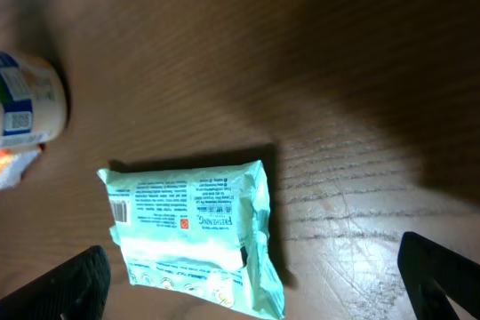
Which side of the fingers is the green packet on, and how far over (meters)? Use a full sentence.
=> In the left-right direction, the green packet is displaced from the claw by 0.029 metres left.
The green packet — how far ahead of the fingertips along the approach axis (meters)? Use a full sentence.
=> The forward offset of the green packet from the gripper's fingertips along the approach axis is 0.050 metres.
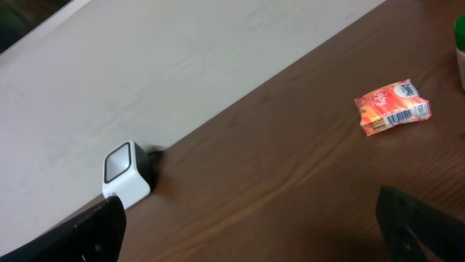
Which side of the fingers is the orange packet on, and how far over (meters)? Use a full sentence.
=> In the left-right direction, the orange packet is displaced from the claw by 0.171 metres right.
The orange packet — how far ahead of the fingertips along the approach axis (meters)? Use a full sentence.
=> The forward offset of the orange packet from the gripper's fingertips along the approach axis is 0.202 metres.
